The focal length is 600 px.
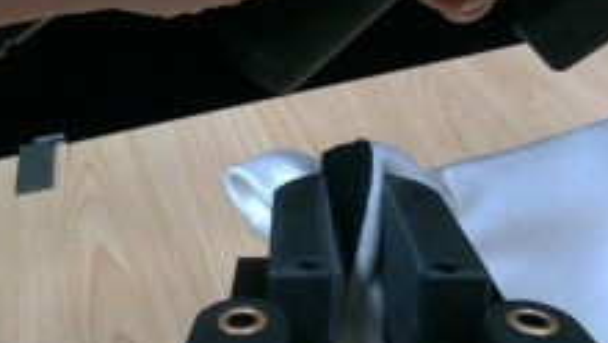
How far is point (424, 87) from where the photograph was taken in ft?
1.364

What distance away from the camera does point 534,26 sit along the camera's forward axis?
113 mm

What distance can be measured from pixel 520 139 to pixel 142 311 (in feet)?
0.794

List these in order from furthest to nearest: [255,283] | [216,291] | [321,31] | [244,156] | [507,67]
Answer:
[507,67], [244,156], [216,291], [321,31], [255,283]

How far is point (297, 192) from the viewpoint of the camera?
0.125m

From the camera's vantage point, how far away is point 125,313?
27.8cm

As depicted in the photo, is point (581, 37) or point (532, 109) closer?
point (581, 37)

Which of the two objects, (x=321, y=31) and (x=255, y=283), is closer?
(x=255, y=283)

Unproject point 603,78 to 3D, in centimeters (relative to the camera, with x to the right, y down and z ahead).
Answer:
(20.6, -6.4, 41.7)

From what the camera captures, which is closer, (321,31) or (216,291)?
(321,31)

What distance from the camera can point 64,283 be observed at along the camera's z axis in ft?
0.959

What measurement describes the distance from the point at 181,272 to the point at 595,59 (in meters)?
0.331

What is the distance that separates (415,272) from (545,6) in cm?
5.7

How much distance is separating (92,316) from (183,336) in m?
0.046

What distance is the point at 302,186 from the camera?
12.7 cm

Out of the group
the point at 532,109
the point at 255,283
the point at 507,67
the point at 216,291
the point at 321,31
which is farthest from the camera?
the point at 507,67

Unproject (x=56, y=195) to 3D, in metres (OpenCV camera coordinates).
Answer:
(-0.142, 0.014, 0.343)

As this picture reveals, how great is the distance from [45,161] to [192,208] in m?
0.104

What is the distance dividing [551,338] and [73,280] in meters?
0.261

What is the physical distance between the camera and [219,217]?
324 mm

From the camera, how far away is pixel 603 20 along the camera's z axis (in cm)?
10.8

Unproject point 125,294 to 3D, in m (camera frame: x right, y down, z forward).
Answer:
(-0.086, 0.059, 0.286)

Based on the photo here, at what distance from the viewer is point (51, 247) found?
1.020ft
